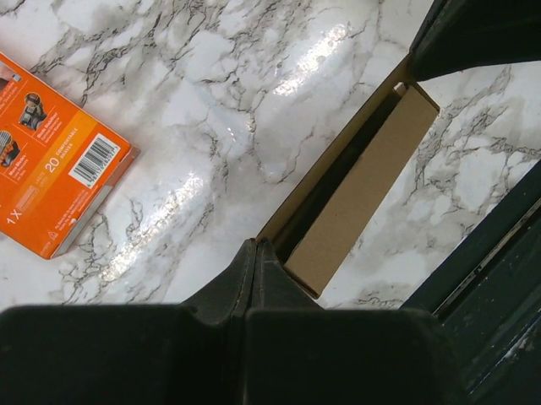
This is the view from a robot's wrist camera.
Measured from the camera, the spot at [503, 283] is 290 millimetres away.
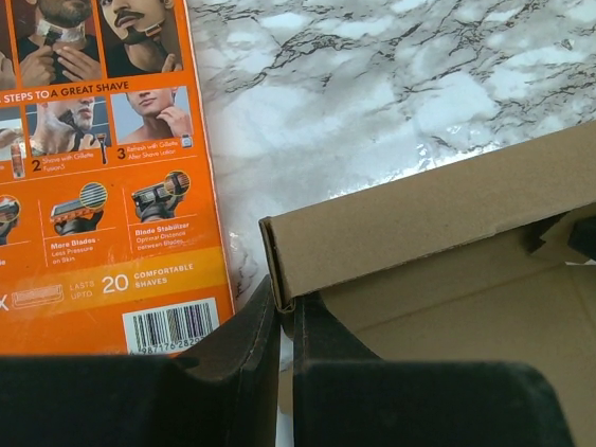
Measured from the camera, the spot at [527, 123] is 209 millimetres away.
